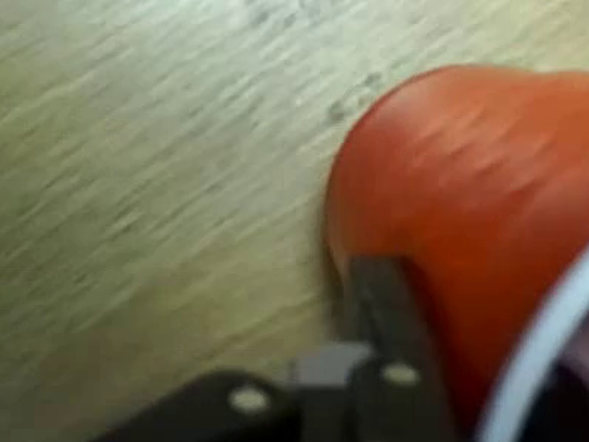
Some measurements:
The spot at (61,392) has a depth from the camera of 25.1 cm.
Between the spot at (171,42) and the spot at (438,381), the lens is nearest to the spot at (438,381).
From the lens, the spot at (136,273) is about 25.2 cm away.
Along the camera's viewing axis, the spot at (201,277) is 25.5 cm out.
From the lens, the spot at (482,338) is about 13.9 cm away.
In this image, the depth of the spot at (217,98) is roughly 25.2 cm.
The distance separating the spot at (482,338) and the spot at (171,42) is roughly 13.4 cm.
